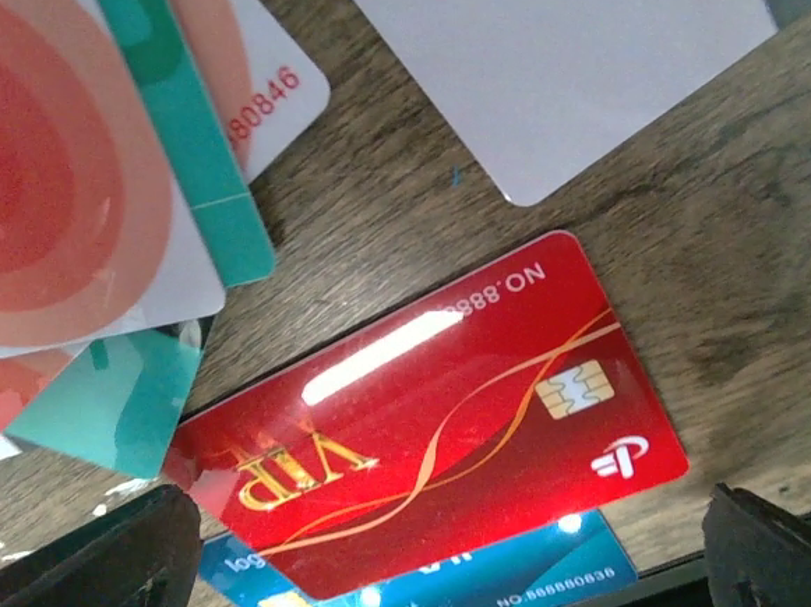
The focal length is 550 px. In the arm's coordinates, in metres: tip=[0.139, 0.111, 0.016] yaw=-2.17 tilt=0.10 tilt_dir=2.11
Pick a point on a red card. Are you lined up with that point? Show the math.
Red card: at (492, 412)
Spot straight below the gripper: (454, 487)
Error right in the picture ≈ 0.006 m
Error up in the picture ≈ 0.018 m
Picture right, in the arm's axes = (cos(yaw), sin(yaw)) = (cos(-2.17), sin(-2.17)) = (-0.564, -0.826)
Picture up, in the arm's axes = (-sin(yaw), cos(yaw)) = (0.826, -0.564)
Move = error right × picture right + error up × picture up = 0.006 × (-0.564, -0.826) + 0.018 × (0.826, -0.564) = (0.011, -0.015) m
New position = tip + move = (0.139, 0.111) + (0.011, -0.015) = (0.150, 0.096) m
Distance to move = √(0.011² + (-0.015)²) = 0.019 m
Lined up (within 0.02 m)? 0.019 < 0.02, so yes
